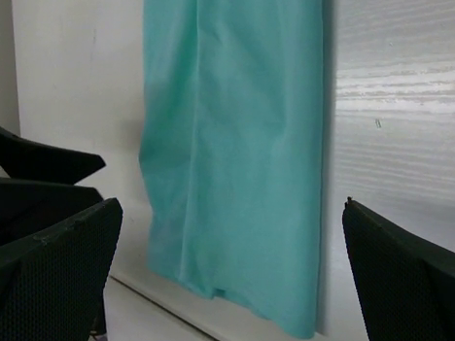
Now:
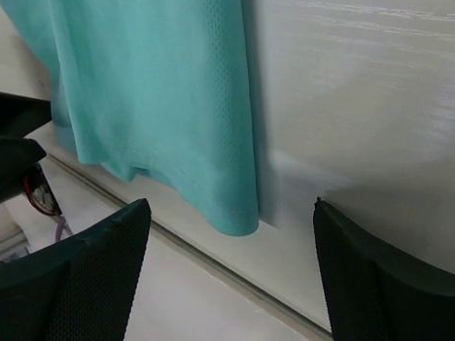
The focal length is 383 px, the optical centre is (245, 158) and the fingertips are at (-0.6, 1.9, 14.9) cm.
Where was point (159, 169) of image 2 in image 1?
[238, 290]
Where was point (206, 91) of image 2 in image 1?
[293, 240]
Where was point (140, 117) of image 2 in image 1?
[232, 252]
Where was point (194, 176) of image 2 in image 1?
[272, 294]
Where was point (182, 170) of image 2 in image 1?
[260, 291]
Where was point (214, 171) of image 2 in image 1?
[290, 291]
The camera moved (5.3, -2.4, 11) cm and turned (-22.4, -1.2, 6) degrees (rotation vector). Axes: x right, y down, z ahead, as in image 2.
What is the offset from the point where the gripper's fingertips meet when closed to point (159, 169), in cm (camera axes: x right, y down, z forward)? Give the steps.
Match in image 1: (238, 290)
Lens distortion: small
Without the rotation = (238, 290) rotated by (22.4, 1.2, -6) degrees = (252, 135)
Parallax in x = 252 - 159 = 93 px
Pixels from centre = 252 - 245 = 7 px
Depth = (focal length * move right - pixels from centre * move ahead) / parallax = (383 * 5.3 - 7 * 11) / 93 = (2029.9 - 77) / 93 = 1952.9 / 93 = 21.0 cm
Right of the camera = (x - centre x) * depth / focal length = (159 - 245) * 21.0 / 383 = -4.7 cm
Down from the camera = (y - centre y) * depth / focal length = (169 - 158) * 21.0 / 383 = 0.6 cm
Offset = (right, down, depth) - fingertips = (-4.7, 0.6, 21.0) - (-0.6, 1.9, 14.9) = (-4.1, -1.3, 6.1) cm
Between the fingers? no
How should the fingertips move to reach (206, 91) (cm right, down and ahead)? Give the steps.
Match in image 1: (293, 240)
Lens distortion: small
Without the rotation = (293, 240) rotated by (22.4, 1.2, -6) degrees = (301, 83)
Parallax in x = 301 - 206 = 95 px
Pixels from centre = 301 - 245 = 56 px
Depth = (focal length * move right - pixels from centre * move ahead) / parallax = (383 * 5.3 - 56 * 11) / 95 = (2029.9 - 616) / 95 = 1413.9 / 95 = 14.9 cm
Right of the camera = (x - centre x) * depth / focal length = (206 - 245) * 14.9 / 383 = -1.5 cm
Down from the camera = (y - centre y) * depth / focal length = (91 - 158) * 14.9 / 383 = -2.6 cm
Offset = (right, down, depth) - fingertips = (-1.5, -2.6, 14.9) - (-0.6, 1.9, 14.9) = (-0.9, -4.5, 0.0) cm
Between the fingers? no
